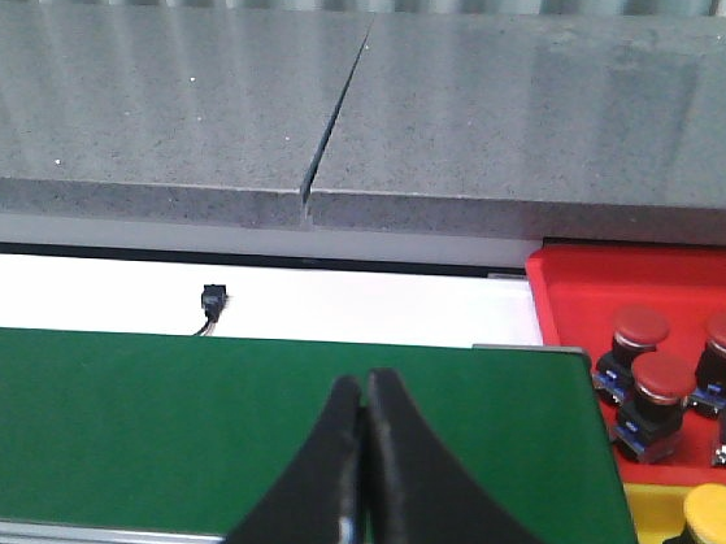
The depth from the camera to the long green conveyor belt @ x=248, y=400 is 408 millimetres.
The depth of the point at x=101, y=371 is 430 millimetres.
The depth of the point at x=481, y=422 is 393 millimetres.
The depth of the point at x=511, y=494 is 355 millimetres.
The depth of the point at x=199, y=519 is 345 millimetres.
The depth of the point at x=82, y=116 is 704 millimetres.
